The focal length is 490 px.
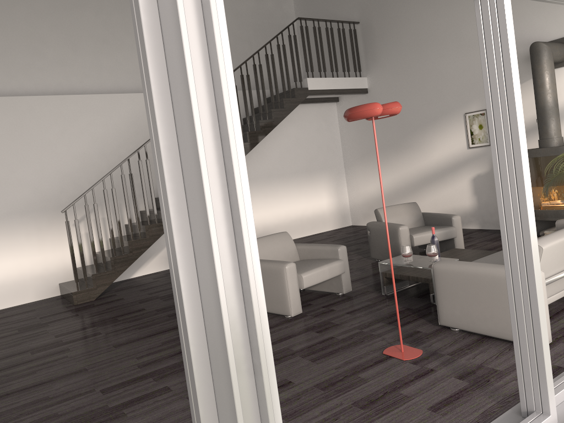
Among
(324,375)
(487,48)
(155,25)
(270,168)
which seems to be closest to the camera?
(155,25)

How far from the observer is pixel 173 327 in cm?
490

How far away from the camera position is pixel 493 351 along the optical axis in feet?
11.0

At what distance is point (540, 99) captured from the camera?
6335 mm

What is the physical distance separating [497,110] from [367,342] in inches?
85.6

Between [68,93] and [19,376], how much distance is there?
18.4 ft

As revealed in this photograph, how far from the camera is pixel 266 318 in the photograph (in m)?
1.48

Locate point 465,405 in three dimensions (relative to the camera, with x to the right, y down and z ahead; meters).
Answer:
(1.02, 1.18, 2.71)

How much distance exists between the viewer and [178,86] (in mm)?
1364

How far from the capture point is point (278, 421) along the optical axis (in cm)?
149

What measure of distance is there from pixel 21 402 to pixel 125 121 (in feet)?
17.1

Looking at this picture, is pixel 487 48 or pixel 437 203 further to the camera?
pixel 437 203

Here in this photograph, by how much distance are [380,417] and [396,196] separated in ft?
23.2

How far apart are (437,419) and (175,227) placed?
198 cm

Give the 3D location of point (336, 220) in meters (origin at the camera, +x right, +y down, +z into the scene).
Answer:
(1.16, 0.59, 10.43)

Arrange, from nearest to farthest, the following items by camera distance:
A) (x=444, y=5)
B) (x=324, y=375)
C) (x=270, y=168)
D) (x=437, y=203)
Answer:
(x=324, y=375)
(x=444, y=5)
(x=437, y=203)
(x=270, y=168)

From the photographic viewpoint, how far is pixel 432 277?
446 cm

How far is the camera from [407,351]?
138 inches

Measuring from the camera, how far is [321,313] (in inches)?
185

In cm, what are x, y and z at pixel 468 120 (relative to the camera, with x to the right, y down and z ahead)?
(304, -117, 794)

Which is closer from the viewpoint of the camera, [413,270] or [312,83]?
[413,270]

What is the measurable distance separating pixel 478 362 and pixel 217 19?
2856 mm

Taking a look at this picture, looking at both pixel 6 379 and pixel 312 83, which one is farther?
pixel 312 83
